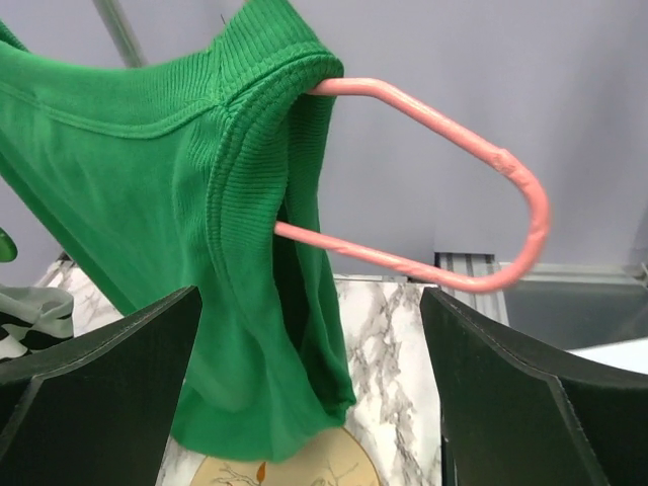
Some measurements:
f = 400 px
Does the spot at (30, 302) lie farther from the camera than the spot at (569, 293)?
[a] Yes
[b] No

b

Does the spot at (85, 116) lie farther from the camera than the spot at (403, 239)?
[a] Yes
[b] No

b

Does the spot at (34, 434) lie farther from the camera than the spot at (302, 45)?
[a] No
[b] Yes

a

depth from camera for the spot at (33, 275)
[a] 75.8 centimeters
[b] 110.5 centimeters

a

